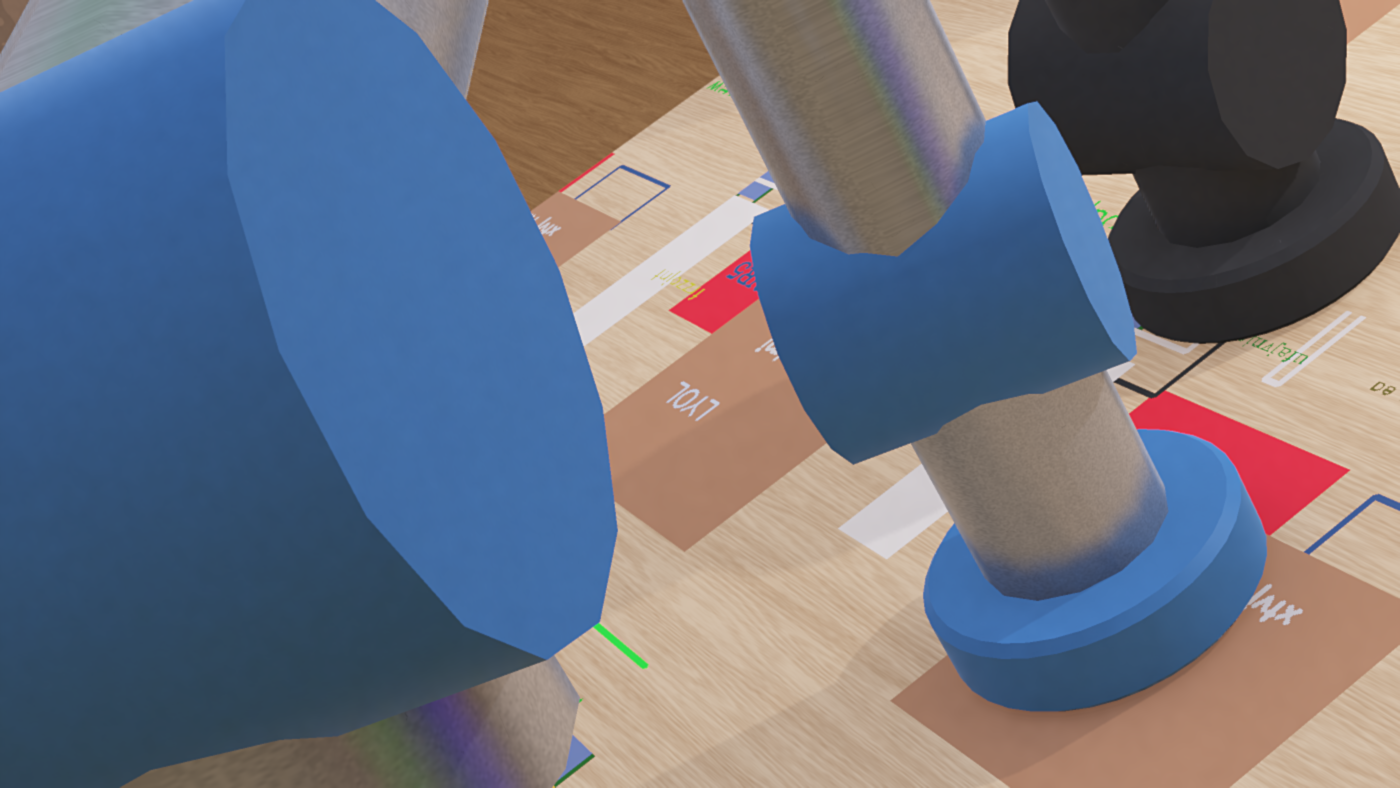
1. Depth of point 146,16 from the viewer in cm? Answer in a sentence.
Point 146,16 sits about 39 cm away.
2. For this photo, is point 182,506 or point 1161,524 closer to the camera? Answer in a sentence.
I'd say point 182,506.
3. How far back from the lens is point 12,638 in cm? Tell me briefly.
Somewhere near 32 cm.
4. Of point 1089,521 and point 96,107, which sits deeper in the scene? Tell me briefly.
Probably point 1089,521.
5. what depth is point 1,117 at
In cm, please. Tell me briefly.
33 cm from the camera.
